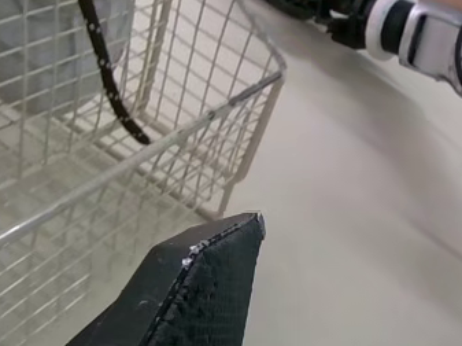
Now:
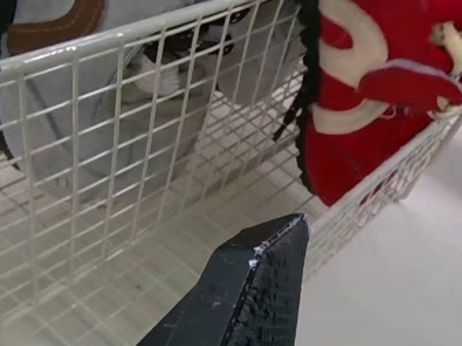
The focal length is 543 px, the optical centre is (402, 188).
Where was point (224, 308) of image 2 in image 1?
on the gripper
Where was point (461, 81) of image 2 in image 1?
moved
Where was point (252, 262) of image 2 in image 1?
on the gripper
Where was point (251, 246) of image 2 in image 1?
on the gripper
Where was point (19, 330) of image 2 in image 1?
out of view
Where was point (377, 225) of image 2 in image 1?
hidden
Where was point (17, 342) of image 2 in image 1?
out of view
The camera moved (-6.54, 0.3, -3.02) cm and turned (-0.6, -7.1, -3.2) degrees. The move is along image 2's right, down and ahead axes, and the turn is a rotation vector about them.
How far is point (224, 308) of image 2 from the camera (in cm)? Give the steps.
Match in image 1: it moves with the camera, so can't triangulate
Estimated depth ≈ 6.6 cm
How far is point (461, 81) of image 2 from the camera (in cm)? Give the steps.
Match in image 1: it moved, so can't triangulate
Estimated depth ≈ 18.0 cm
